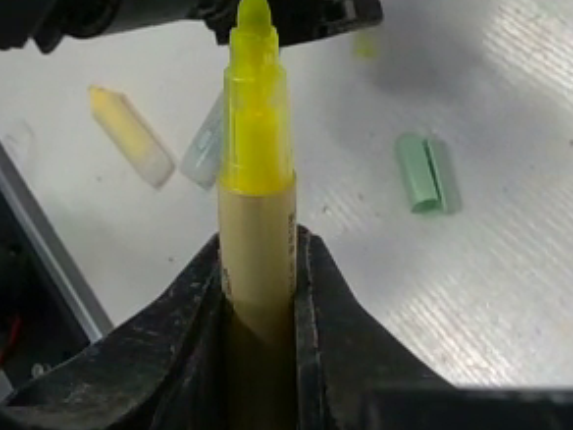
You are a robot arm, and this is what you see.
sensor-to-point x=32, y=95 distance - 0.612 m
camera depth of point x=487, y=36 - 0.409 m
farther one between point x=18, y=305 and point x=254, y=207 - point x=18, y=305
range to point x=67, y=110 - 0.586 m
